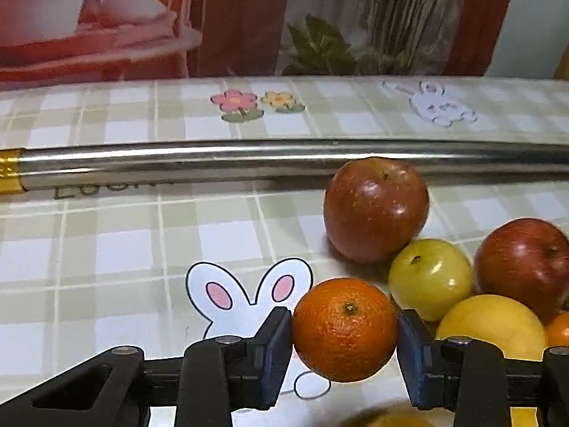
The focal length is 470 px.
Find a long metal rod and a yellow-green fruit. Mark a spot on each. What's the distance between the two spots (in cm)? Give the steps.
Long metal rod: pixel (14, 169), depth ≈ 25.8 cm
Yellow-green fruit: pixel (429, 275), depth ≈ 24.8 cm
Difference in the image plane ≈ 27.0 cm
Depth difference = 25.8 − 24.8 = 1.0 cm
Straight-line distance = √(difference in the image plane² + depth difference²) = √(27.0² + 1.0²) = 27.0 cm
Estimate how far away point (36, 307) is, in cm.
21.8
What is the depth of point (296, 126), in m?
0.394
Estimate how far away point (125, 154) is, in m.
0.287
